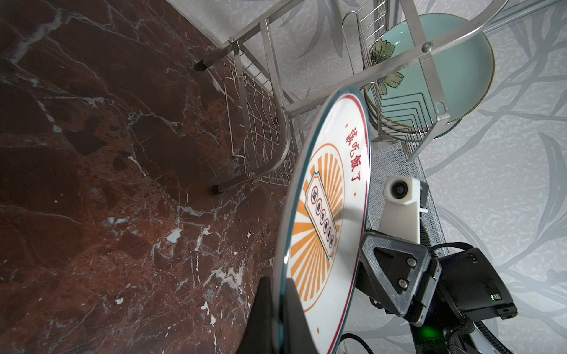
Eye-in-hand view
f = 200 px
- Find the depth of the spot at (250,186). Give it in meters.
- 0.437 m
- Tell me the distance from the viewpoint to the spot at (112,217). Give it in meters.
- 0.202 m
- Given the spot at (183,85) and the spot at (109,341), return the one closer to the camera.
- The spot at (109,341)
